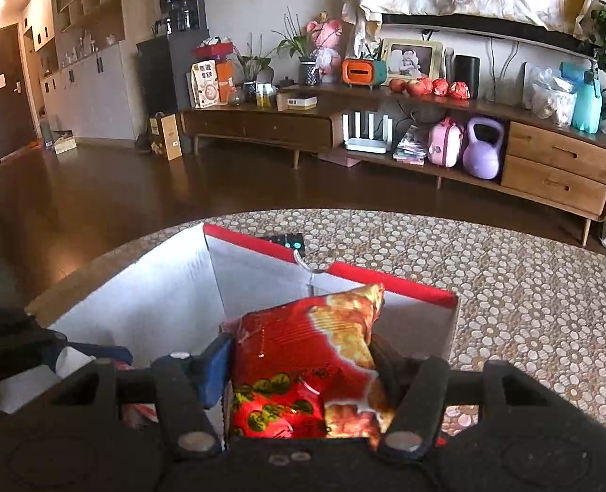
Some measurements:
<question>Checking: how far is point (503, 218) from my camera right now in m? Return JSON.</question>
<answer>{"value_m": 1.36}</answer>
<question>Tell me the depth offset from the kettlebell near (482, 148) to the wooden sideboard near (404, 127). (Unit: m) Return JSON.</question>
<answer>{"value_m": 0.32}</answer>
<question>Along the viewing direction, how far away is point (222, 123) in m? Return JSON.</question>
<answer>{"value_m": 2.04}</answer>
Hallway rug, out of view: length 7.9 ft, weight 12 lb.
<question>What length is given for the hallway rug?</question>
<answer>7.9 ft</answer>
<question>distance from camera to point (356, 92) in m? Return JSON.</question>
<answer>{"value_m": 1.54}</answer>
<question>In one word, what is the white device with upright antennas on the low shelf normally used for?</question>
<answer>Internet</answer>
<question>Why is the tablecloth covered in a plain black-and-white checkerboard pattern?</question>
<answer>It isn't a checkerboard; the tablecloth has a flower pattern.</answer>
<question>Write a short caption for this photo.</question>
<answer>A gripper holds a shiny snack packet over an open box in a living room.</answer>
